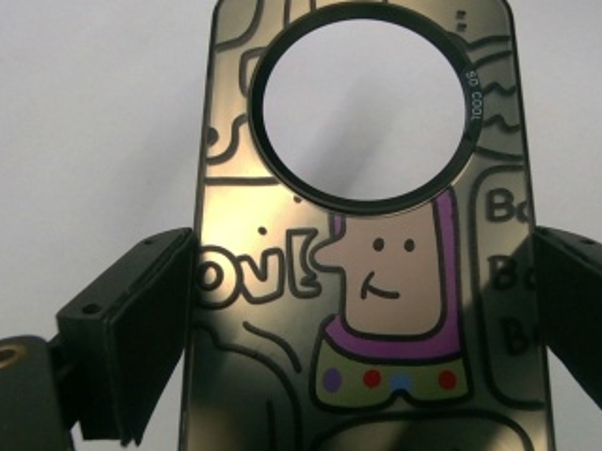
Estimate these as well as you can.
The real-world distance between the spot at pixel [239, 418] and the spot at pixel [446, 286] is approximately 48 millimeters.
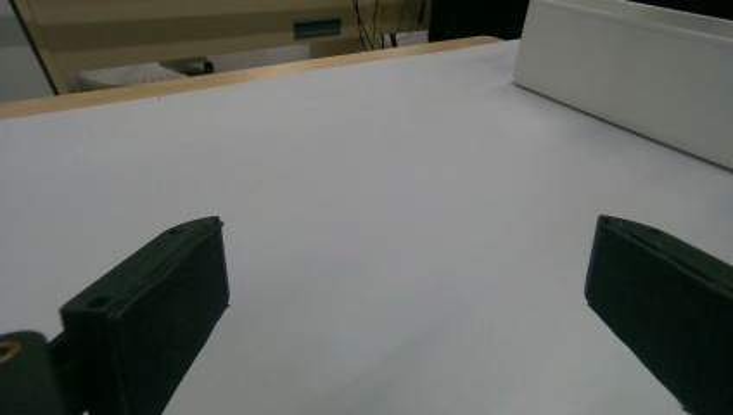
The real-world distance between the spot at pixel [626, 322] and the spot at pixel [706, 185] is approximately 307 millimeters.
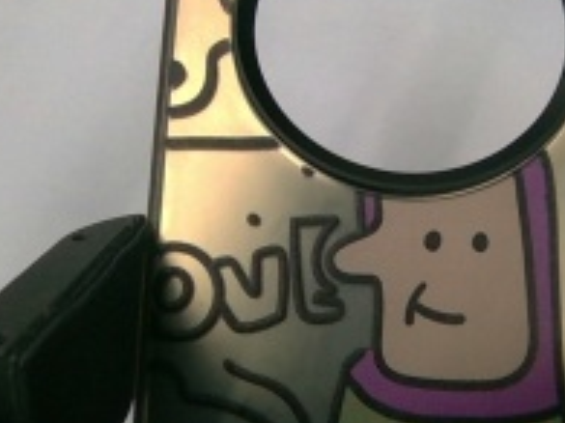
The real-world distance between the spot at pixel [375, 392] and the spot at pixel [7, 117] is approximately 205 millimeters.
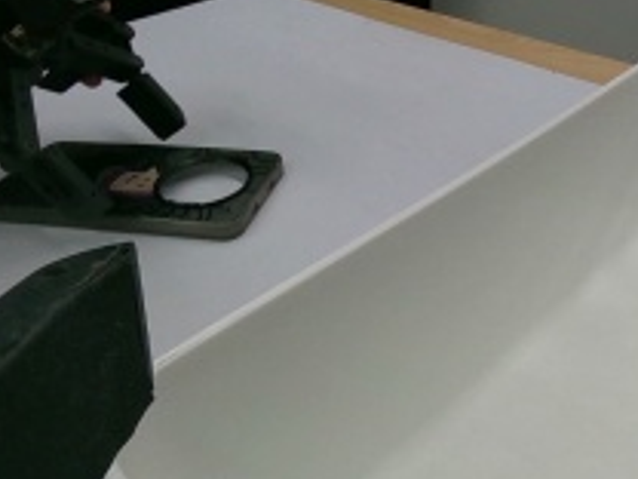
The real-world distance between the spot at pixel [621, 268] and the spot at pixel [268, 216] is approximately 185 millimeters.
